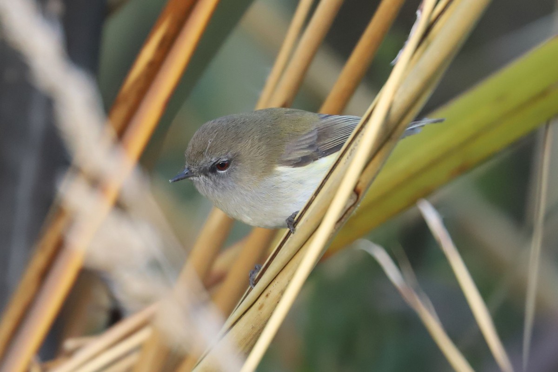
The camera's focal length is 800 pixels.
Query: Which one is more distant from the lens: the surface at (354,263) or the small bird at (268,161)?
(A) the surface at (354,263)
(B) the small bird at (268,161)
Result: (A)
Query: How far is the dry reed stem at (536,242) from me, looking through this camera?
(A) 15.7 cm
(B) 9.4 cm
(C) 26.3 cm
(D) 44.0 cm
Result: (C)
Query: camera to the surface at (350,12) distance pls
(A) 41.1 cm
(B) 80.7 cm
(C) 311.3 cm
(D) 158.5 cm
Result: (A)
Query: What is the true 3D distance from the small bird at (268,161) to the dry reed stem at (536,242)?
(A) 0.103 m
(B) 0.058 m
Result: (A)
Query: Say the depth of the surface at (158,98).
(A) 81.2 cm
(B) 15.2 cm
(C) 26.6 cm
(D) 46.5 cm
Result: (C)
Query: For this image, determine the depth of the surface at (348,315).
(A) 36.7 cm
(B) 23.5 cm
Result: (A)
